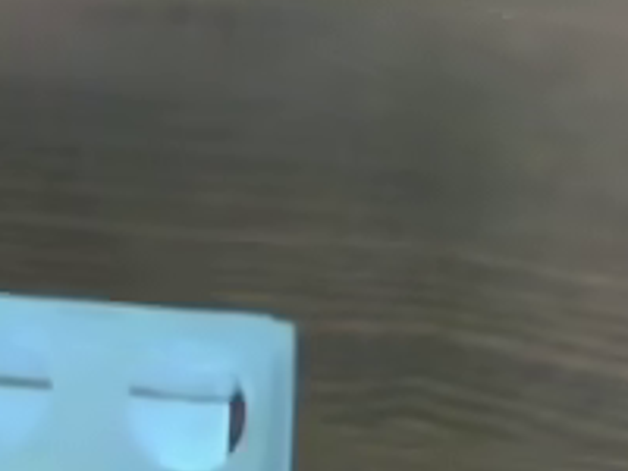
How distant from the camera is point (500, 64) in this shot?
27.3cm

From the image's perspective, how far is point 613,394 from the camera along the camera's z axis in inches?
10.10

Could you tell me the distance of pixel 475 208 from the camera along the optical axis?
261 mm

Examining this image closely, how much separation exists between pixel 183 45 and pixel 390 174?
60 millimetres

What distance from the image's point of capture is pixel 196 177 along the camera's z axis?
24.6 cm

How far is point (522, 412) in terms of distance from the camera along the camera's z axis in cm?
25.0

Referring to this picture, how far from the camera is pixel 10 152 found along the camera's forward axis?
236 mm

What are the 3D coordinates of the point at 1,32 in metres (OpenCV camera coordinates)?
(-0.077, -0.050, 0.243)

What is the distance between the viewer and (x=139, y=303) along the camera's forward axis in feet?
0.769

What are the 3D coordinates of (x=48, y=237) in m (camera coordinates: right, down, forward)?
(-0.062, 0.000, 0.233)

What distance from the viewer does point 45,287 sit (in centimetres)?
23.0

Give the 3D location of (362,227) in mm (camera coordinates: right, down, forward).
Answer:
(10, -2, 253)

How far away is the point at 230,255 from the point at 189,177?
0.070 feet

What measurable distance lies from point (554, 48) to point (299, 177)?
0.076 metres

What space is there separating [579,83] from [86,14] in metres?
0.125

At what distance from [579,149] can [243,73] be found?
8.5 centimetres

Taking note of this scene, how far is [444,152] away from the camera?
0.263m
